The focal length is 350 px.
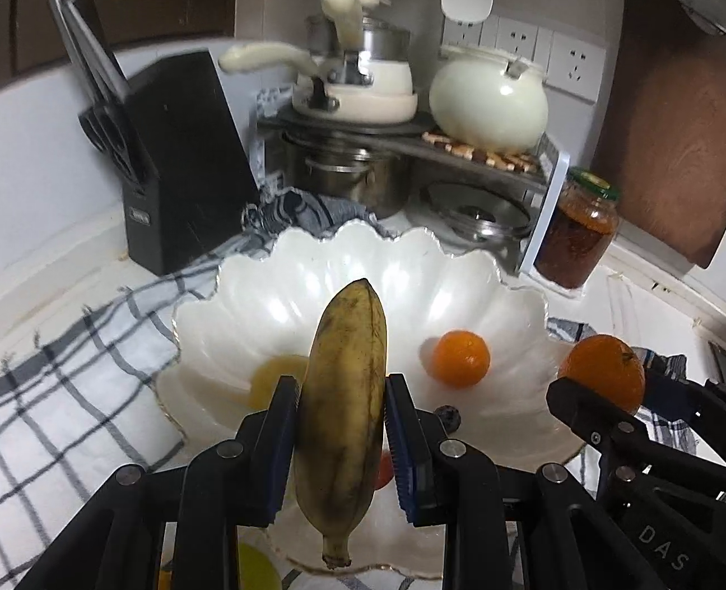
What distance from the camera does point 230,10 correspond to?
15.13 inches

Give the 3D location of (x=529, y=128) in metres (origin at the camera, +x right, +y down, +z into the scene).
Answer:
(0.204, -0.200, 0.347)

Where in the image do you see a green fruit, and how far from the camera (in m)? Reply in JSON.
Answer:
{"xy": [257, 586], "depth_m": 0.114}

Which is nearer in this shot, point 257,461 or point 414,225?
point 257,461

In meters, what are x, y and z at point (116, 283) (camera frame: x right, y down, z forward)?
(-0.277, -0.014, 0.317)

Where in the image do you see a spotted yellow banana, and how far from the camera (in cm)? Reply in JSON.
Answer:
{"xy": [344, 410], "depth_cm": 10.3}

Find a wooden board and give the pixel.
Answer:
(680, 119)

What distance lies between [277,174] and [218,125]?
0.17 metres

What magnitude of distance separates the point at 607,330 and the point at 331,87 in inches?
17.90

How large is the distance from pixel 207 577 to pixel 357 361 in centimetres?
8.1

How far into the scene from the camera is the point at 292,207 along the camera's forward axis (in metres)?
0.40

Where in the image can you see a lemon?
(273, 375)

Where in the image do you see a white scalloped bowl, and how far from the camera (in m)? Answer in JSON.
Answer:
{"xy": [288, 275], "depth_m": 0.287}

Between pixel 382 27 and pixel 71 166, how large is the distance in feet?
1.32

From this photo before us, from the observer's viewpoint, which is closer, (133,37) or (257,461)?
(257,461)

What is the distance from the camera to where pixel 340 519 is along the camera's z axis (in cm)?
9.0

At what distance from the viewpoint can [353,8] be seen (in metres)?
0.21

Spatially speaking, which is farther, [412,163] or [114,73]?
[412,163]

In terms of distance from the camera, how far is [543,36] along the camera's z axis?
0.35 meters

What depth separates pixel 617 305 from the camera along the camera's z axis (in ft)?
1.31

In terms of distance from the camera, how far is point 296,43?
0.45 m

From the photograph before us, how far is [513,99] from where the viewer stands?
1.061 feet

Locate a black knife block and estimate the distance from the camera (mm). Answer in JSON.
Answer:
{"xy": [176, 158], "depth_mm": 275}
